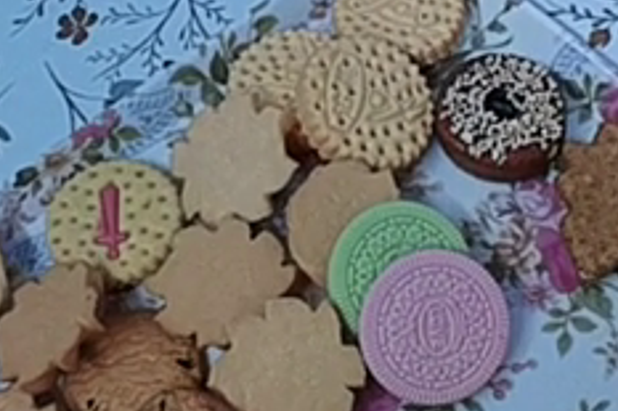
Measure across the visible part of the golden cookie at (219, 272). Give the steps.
Actual size ≈ 4.1 cm
Edges: (160, 322), (266, 234)
Size in pixels = √((266 - 160)² + (322 - 234)²) = 138 px
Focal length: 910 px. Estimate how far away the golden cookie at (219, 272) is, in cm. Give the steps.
Distance = focal length · actual size / size in pixels = 910 · 4.1 / 138 = 27.0 cm
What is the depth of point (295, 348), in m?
0.24
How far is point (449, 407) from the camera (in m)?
0.24
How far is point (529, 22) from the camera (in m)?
0.30
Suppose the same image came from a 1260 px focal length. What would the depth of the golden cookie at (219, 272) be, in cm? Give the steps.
Distance = focal length · actual size / size in pixels = 1260 · 4.1 / 138 = 37.4 cm
